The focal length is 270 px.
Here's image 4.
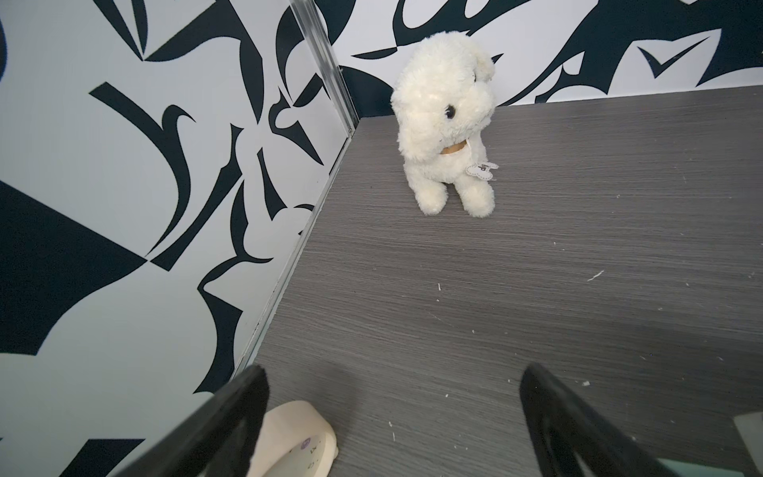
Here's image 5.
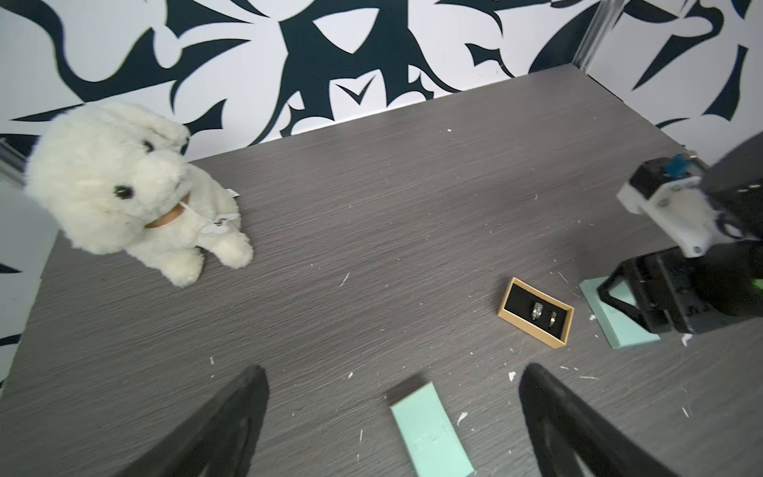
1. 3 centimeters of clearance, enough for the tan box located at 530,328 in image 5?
no
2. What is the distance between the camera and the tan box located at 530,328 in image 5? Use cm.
32.8 centimeters
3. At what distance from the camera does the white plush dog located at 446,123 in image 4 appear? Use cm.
29.2 centimeters
